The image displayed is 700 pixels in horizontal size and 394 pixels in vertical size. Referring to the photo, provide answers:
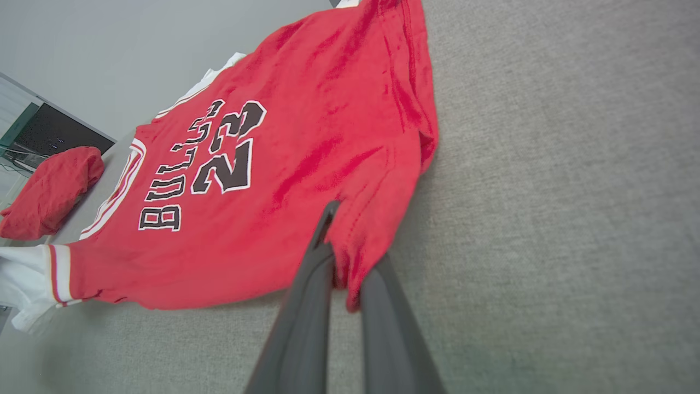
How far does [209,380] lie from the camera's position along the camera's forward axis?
0.519 feet

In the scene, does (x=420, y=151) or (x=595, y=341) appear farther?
(x=420, y=151)

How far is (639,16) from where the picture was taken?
0.432 ft

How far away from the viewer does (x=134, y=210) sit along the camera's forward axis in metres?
0.276

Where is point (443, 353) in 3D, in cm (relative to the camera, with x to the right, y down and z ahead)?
(4.0, 6.7, 11.0)

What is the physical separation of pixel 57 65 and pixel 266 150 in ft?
3.296

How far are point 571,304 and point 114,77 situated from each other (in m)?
1.100

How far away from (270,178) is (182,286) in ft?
0.321

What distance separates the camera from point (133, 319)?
215mm

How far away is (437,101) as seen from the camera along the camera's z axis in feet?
0.539

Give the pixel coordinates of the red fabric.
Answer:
(350, 257)

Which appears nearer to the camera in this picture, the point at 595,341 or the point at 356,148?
the point at 595,341

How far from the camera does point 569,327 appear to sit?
9.6cm

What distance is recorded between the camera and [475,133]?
0.144 meters

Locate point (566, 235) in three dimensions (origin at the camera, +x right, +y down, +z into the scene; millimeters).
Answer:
(90, 17, 108)

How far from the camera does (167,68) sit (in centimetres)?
73.7

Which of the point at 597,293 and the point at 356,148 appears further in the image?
the point at 356,148

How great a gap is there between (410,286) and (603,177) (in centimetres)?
9.5
